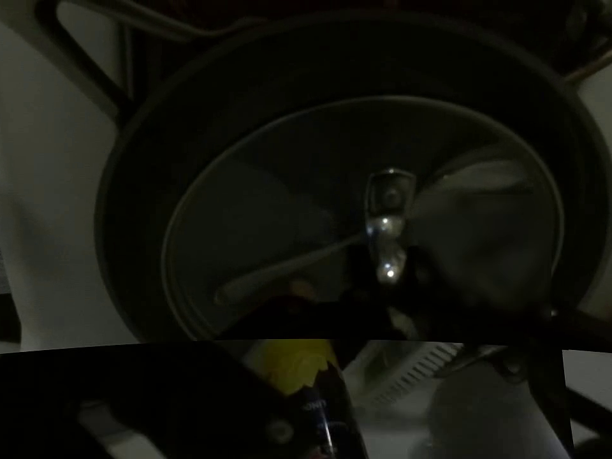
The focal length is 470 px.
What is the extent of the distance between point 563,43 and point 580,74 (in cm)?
3.3

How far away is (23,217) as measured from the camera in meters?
0.263

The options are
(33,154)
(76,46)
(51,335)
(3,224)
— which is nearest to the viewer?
(76,46)

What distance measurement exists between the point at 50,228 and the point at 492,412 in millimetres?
258

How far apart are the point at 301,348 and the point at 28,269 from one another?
0.241 meters

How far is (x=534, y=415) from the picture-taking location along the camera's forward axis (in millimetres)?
78

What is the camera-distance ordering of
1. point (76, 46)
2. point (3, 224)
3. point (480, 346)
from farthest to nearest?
point (3, 224), point (76, 46), point (480, 346)

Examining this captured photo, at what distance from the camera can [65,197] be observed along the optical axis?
0.257 m

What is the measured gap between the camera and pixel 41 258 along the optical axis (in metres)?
0.280

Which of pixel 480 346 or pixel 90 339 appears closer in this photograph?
pixel 480 346

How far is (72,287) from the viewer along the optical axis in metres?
0.296

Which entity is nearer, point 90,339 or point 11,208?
point 11,208

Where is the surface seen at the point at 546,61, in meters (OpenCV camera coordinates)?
(0.114, -0.080, 0.223)

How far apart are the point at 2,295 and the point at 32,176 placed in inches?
14.23

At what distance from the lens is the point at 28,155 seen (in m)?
0.241

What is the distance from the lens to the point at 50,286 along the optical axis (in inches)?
11.56

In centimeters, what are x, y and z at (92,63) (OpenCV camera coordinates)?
(-10.0, -7.8, 21.9)

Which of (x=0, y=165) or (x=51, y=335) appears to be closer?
(x=0, y=165)

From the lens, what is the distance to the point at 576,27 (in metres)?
0.212

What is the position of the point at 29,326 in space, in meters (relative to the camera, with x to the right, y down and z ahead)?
(-0.186, 0.066, 0.313)

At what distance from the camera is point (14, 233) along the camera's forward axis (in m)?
0.268

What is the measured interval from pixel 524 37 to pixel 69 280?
11.26 inches

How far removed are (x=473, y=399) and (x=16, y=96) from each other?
0.777ft
